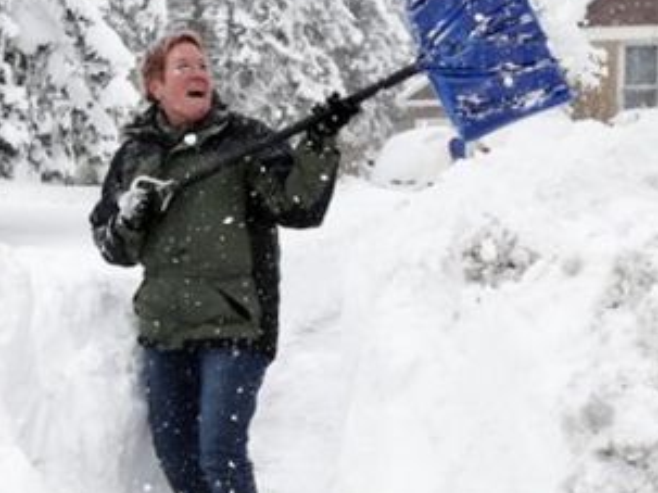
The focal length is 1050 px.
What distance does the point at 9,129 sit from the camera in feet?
37.0

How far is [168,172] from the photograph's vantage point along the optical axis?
11.4ft

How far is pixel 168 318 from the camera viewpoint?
3.37 m

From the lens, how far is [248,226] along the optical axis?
11.3 feet

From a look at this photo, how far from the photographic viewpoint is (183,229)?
3.37m

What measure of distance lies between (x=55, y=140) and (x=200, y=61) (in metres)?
9.31

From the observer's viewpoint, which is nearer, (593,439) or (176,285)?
(593,439)

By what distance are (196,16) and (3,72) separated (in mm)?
13289

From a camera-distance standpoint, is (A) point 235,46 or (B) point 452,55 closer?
(B) point 452,55

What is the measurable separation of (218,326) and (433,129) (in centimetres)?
2090

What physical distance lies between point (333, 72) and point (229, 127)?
974 inches

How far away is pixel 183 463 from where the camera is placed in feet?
11.6

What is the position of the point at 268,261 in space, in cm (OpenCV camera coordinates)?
(-20, 5, 348)

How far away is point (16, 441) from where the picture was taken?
3039 millimetres

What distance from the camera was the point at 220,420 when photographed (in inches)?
129

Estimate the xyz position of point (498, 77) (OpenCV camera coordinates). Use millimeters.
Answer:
(606, -606, 3803)

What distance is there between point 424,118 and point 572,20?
20.5 meters

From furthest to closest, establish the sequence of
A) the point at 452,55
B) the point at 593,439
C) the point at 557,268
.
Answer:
the point at 452,55 → the point at 557,268 → the point at 593,439

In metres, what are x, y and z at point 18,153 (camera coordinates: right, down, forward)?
(-3.45, -1.04, 11.68)

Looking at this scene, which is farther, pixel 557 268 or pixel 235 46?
pixel 235 46

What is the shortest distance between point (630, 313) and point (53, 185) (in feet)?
65.6

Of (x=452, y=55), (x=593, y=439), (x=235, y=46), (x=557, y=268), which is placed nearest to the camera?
(x=593, y=439)

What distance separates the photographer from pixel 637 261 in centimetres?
294
